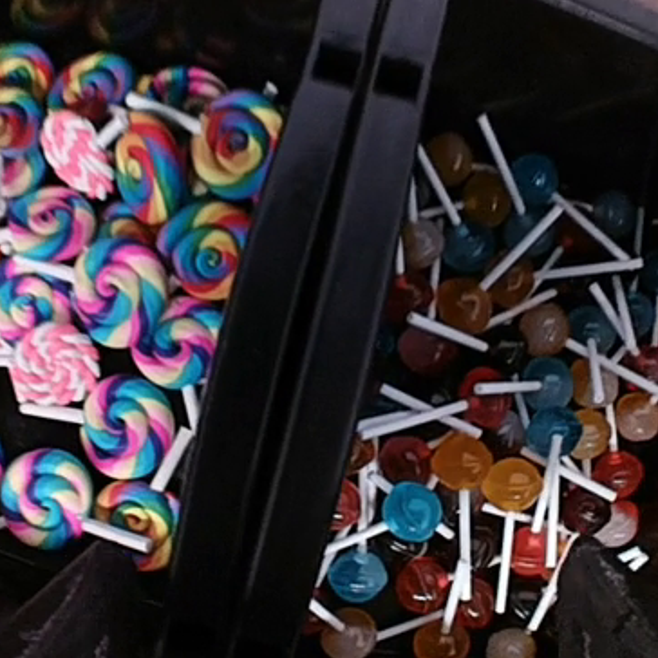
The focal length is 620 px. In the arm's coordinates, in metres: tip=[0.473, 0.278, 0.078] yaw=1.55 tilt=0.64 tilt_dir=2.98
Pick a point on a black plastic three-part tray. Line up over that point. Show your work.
Black plastic three-part tray: at (393, 31)
Where the gripper would land: (327, 522)
Error right in the image ≈ 0.007 m
Error up in the image ≈ 0.088 m
Image right, in the arm's axes = (cos(yaw), sin(yaw)) = (cos(1.55), sin(1.55)) = (0.021, 1.000)
Image up, in the arm's axes = (-sin(yaw), cos(yaw)) = (-1.000, 0.021)
Move = error right × image right + error up × image up = 0.007 × (0.021, 1.000) + 0.088 × (-1.000, 0.021) = (-0.088, 0.009) m
New position = tip + move = (0.473, 0.278) + (-0.088, 0.009) = (0.385, 0.287) m
Distance to move = √((-0.088)² + 0.009²) = 0.088 m
Lined up already (within 0.02 m)? 0.088 ≥ 0.02, so no
